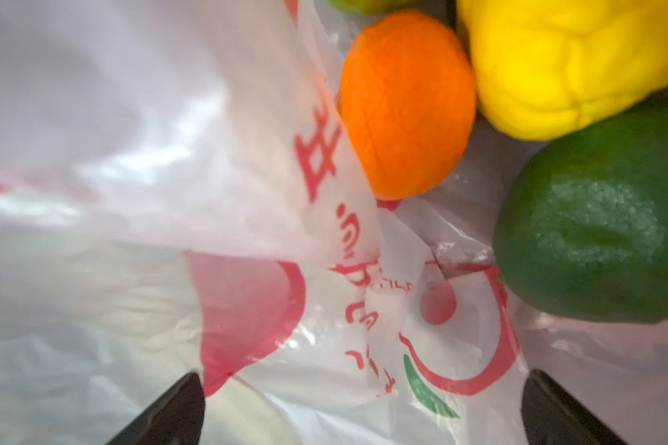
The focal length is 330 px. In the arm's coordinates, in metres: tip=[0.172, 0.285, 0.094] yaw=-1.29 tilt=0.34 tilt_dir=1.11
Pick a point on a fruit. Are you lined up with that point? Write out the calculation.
Fruit: pixel (556, 86)
Spot straight below the gripper: (394, 271)
Offset right in the picture ≈ 0.049 m
Offset up in the picture ≈ 0.079 m
Picture right, in the arm's axes = (cos(yaw), sin(yaw)) = (cos(-1.29), sin(-1.29)) = (0.277, -0.961)
Picture up, in the arm's axes = (-sin(yaw), cos(yaw)) = (0.961, 0.277)
Move = offset right × picture right + offset up × picture up = 0.049 × (0.277, -0.961) + 0.079 × (0.961, 0.277) = (0.089, -0.025) m
Target = tip + move = (0.172, 0.285) + (0.089, -0.025) = (0.261, 0.260) m
Length of the move = √(0.089² + (-0.025)²) = 0.092 m
Lined up (within 0.02 m)? 0.092 ≥ 0.02, so no
